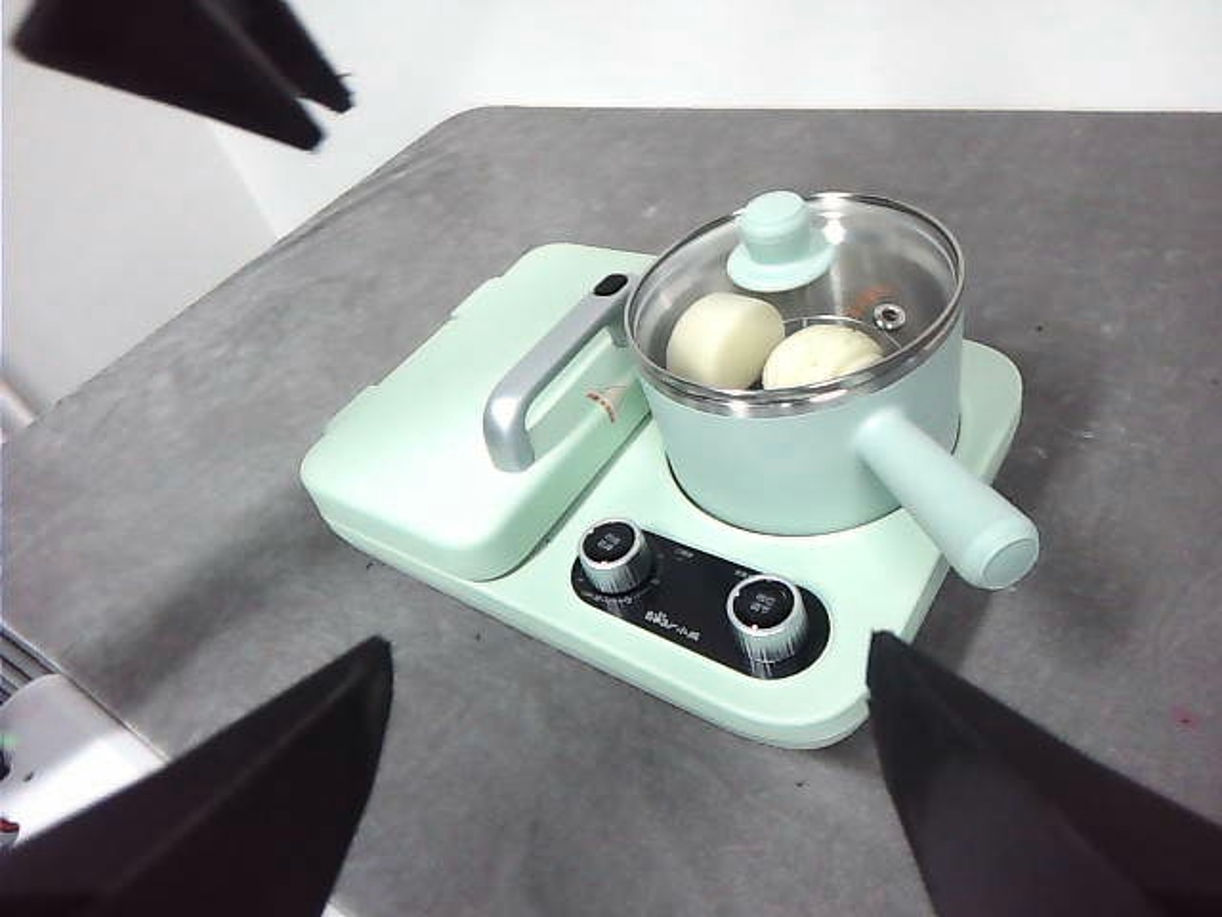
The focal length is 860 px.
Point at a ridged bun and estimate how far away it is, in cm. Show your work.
Pixel: (823, 354)
Endpoints: (767, 362), (876, 345)
Apparent size = sqrt((876 - 767)**2 + (362 - 345)**2) = 110 px
Actual size ~ 5.3 cm
Depth = focal length * actual size / apparent size = 860 * 5.3 / 110 = 41.4 cm
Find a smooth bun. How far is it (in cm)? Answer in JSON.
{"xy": [724, 339], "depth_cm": 43.0}
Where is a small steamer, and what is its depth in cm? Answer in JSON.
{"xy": [802, 449], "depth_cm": 37.2}
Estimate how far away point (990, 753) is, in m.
0.086
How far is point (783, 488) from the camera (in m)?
0.392
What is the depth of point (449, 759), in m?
0.444
